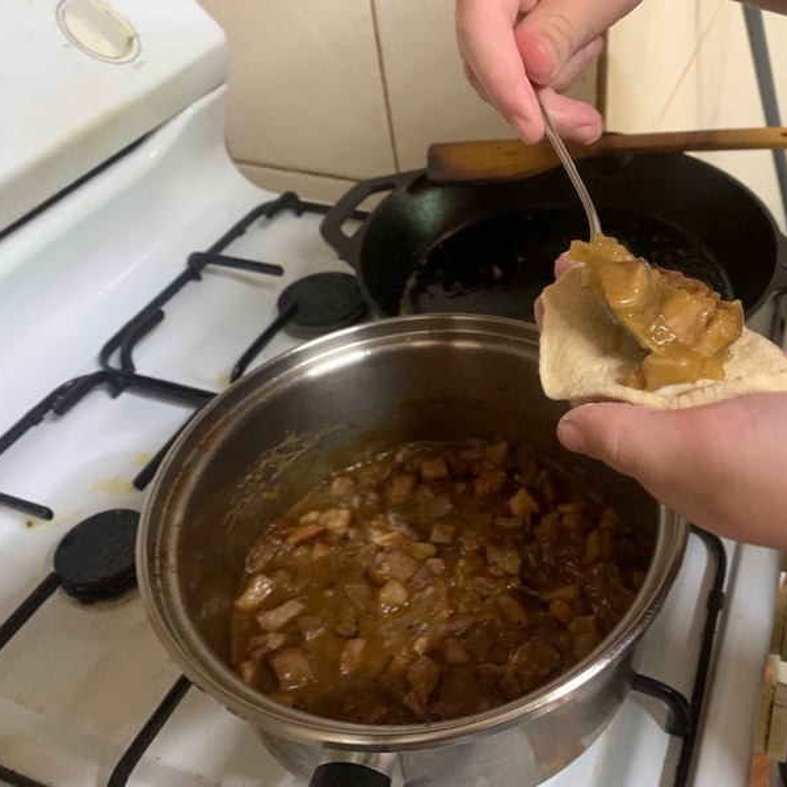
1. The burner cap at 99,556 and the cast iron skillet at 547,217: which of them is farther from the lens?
The cast iron skillet
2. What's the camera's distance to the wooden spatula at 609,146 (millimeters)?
623 millimeters
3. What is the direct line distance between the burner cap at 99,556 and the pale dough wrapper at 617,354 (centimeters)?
25.9 centimeters
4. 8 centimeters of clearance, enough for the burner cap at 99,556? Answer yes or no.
Yes
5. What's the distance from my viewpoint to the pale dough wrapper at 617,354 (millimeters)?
466 millimeters
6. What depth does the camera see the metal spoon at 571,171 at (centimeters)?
51.7 centimeters
